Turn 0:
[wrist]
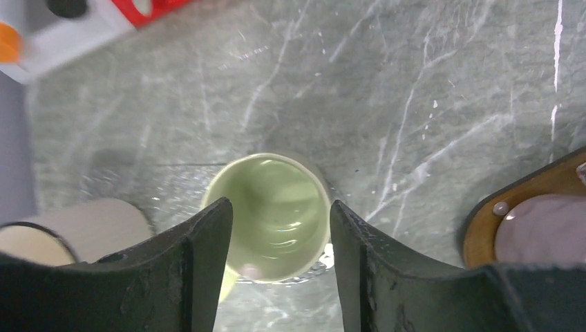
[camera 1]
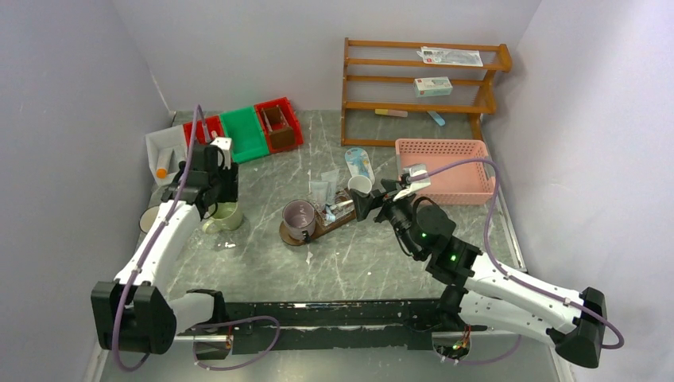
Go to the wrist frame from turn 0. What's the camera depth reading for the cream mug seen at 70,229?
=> 21.6 cm
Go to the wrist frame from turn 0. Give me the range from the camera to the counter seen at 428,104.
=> 26.6 cm
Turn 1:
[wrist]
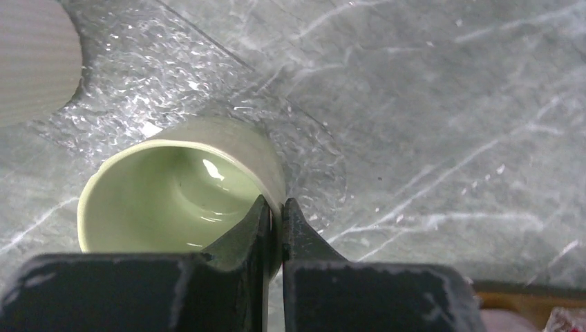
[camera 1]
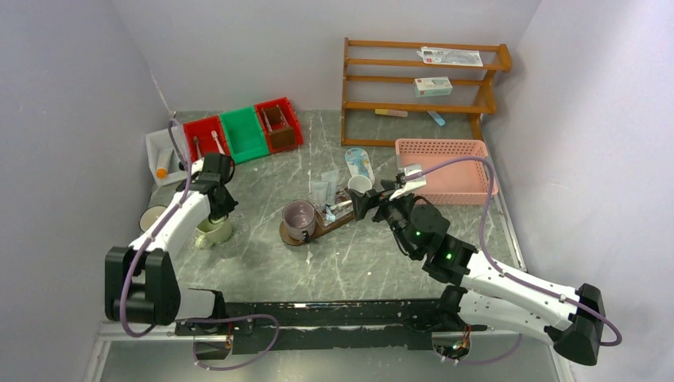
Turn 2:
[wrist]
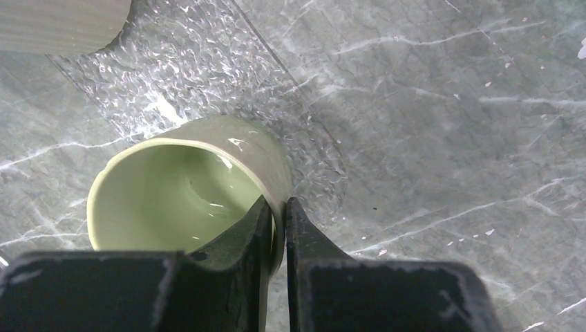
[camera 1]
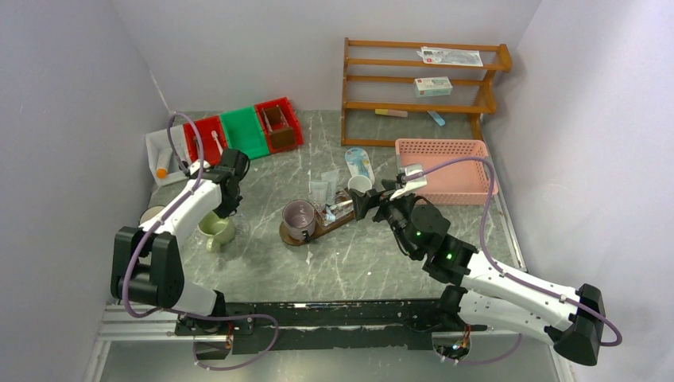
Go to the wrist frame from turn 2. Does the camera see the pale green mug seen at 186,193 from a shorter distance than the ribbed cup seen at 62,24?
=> No
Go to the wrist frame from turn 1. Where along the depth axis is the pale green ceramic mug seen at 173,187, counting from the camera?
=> 18.7 cm
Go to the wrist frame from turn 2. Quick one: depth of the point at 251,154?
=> 14.5 cm
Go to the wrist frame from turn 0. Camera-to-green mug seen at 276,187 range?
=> 25.8 cm
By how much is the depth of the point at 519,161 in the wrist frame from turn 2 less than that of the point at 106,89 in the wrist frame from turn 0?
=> 8.2 cm
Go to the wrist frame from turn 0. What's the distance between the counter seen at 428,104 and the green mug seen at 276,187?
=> 15.5 cm
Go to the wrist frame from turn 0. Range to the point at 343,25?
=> 26.5 cm
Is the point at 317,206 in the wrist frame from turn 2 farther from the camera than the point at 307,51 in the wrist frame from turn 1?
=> Yes
